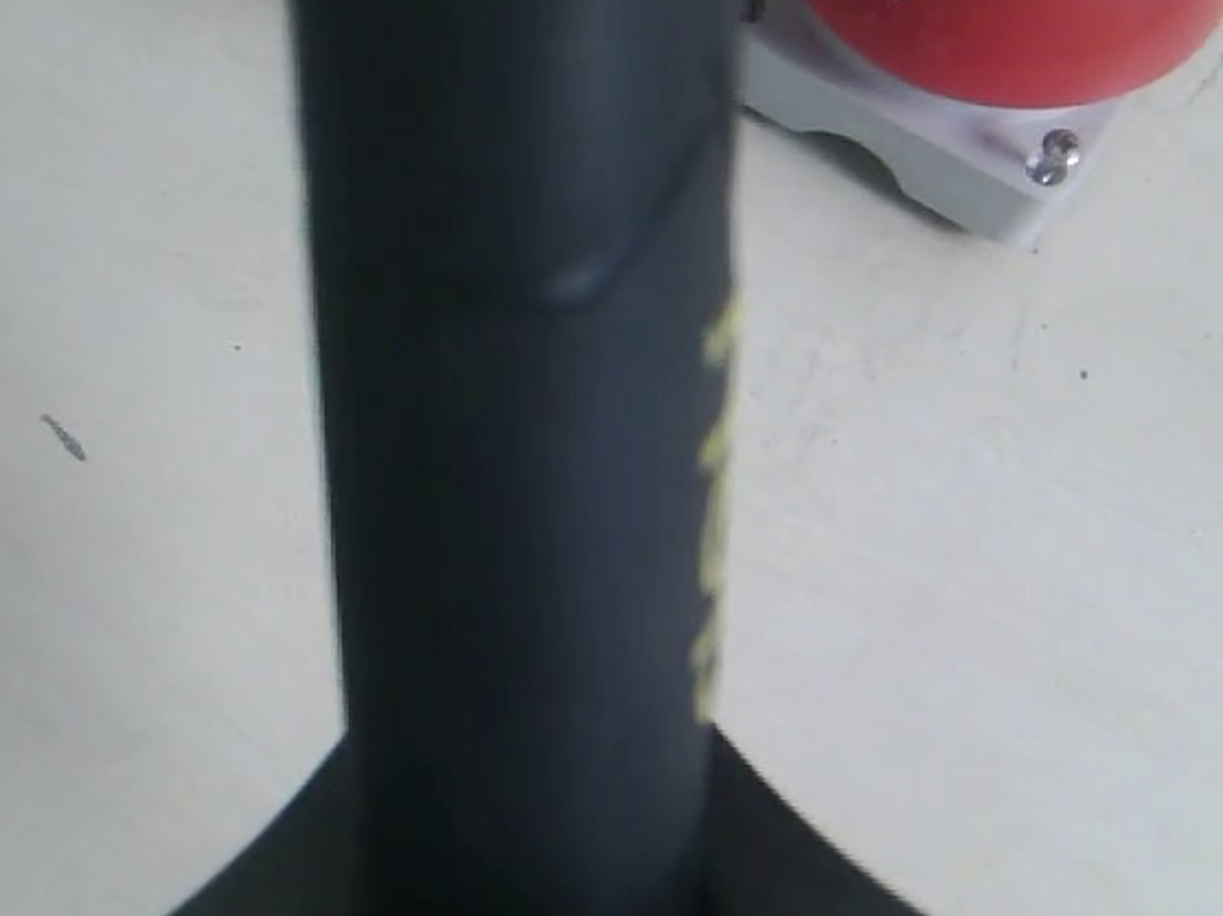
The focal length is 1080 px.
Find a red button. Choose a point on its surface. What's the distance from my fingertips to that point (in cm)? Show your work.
Where the fingertips would meet: at (532, 754), depth: about 12.0 cm
Red button: at (987, 36), depth: about 20.4 cm
Forward = object depth - fingertip depth = 20.4 - 12.0 = 8.4 cm
Right of the fingertips: about 8.6 cm
Down from the fingertips: about -11.1 cm
Distance = sqrt(forward^2 + right^2 + down^2) = sqrt(8.4^2 + 8.6^2 + (-11.1)^2) = 16.4 cm
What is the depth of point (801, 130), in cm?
24.4
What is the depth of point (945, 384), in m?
0.234
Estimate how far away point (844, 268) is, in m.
0.242
